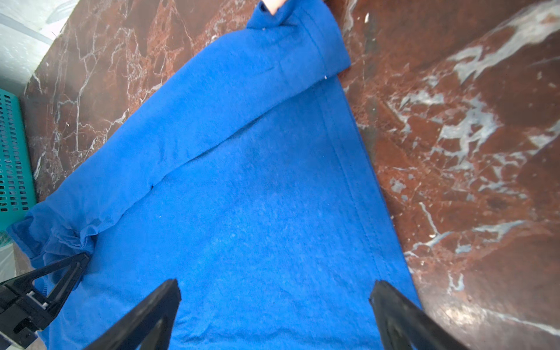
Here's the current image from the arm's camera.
how far away is the spot at pixel column 318, row 141 from the camera in this shot
Spell it out. one hundred fifty-two millimetres
how far away is the spot at pixel column 130, row 60 from the camera in this shot
Spell it out. two hundred sixty millimetres
how far away is the spot at pixel column 40, row 13 from the camera in this shot
Spell it out. three hundred fifty-seven millimetres
